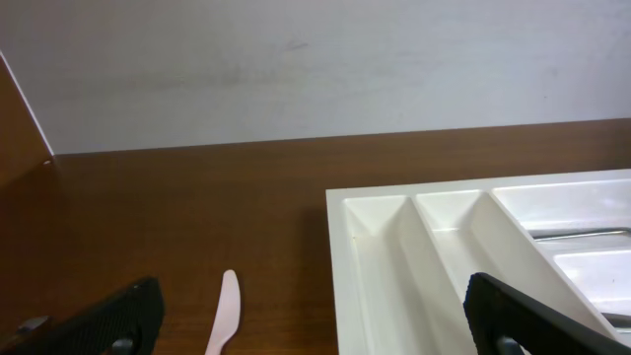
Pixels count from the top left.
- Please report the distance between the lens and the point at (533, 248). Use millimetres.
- Around 268 millimetres
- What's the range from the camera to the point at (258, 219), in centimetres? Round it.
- Around 41 centimetres
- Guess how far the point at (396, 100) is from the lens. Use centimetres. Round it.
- Around 59 centimetres
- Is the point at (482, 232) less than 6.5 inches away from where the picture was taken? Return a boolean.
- False
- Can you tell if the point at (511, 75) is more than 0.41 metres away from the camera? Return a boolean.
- True
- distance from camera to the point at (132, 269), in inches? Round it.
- Around 14 inches
